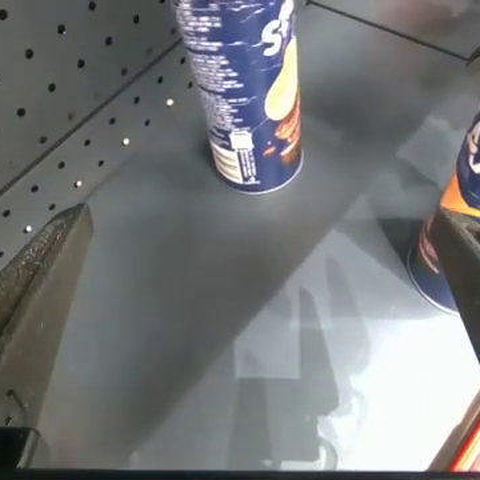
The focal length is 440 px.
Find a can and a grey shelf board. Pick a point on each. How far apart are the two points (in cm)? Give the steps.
Can: pixel (236, 31), depth ~ 20.0 cm
Grey shelf board: pixel (260, 354), depth ~ 25.6 cm
Gap across the image ~ 16.3 cm
Depth gap = 25.6 - 20.0 = 5.6 cm
Distance = sqrt(gap across the image**2 + depth gap**2) = sqrt(16.3**2 + 5.6**2) = 17.2 cm
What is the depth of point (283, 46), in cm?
21.9
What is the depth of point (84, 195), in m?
0.334
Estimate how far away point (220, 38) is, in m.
0.202
